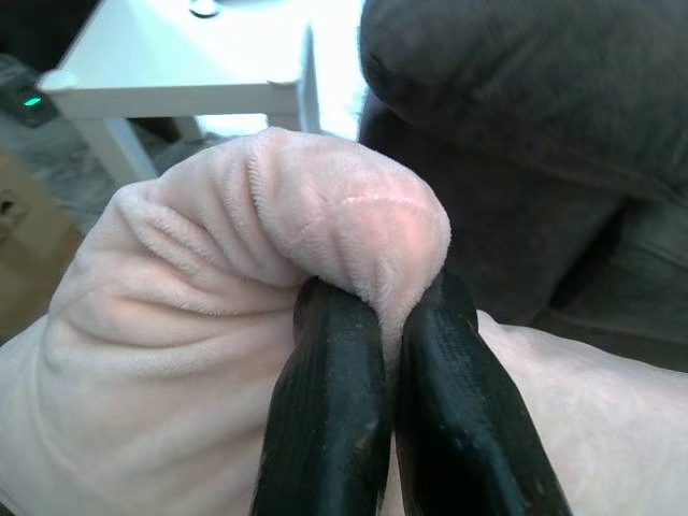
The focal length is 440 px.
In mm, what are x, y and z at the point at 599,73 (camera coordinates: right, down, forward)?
(140, -100, 238)

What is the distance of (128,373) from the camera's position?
0.108 meters

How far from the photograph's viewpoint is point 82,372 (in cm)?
11.0

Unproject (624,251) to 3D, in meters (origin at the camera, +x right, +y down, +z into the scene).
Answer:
(0.239, -0.003, 0.371)

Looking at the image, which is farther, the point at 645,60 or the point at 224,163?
the point at 645,60

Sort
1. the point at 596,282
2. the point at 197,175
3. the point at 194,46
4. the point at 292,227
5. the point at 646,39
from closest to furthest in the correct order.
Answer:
the point at 292,227, the point at 197,175, the point at 646,39, the point at 596,282, the point at 194,46

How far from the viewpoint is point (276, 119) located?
0.607 metres

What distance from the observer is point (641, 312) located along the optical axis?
409mm

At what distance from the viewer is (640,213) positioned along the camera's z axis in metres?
0.357

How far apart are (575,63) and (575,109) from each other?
2.4 cm

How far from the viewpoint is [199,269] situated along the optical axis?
10.4 cm

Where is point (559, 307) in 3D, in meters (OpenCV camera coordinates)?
(0.233, 0.059, 0.471)

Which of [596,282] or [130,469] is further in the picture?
[596,282]

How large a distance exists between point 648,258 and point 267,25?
57.4 centimetres

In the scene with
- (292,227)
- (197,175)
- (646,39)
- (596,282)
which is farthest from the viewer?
(596,282)

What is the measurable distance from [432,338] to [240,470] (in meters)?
0.070

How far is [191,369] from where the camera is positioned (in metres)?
0.107

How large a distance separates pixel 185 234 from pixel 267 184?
30mm

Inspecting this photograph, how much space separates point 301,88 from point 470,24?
1.217 ft

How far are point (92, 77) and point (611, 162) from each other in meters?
0.628

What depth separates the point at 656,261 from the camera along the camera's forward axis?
0.364 metres

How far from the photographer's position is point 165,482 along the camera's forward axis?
107mm

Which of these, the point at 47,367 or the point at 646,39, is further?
the point at 646,39
